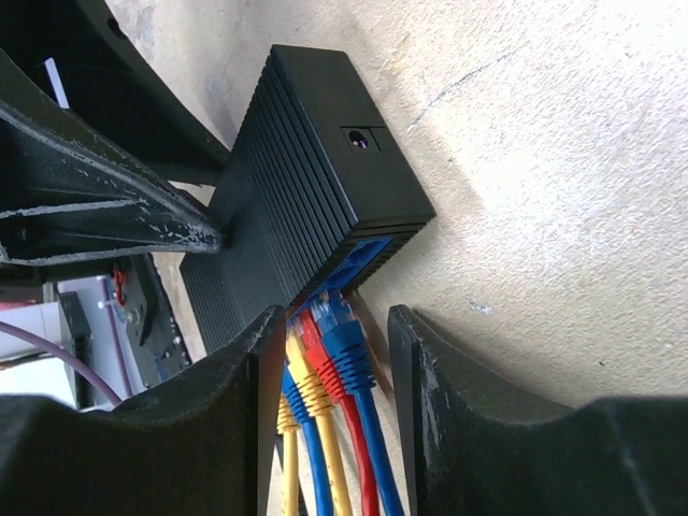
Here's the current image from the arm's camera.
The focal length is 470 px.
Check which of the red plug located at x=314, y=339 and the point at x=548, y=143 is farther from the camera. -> The red plug located at x=314, y=339.
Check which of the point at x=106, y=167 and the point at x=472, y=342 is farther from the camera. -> The point at x=106, y=167.
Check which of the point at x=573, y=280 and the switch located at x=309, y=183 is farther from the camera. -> The switch located at x=309, y=183.
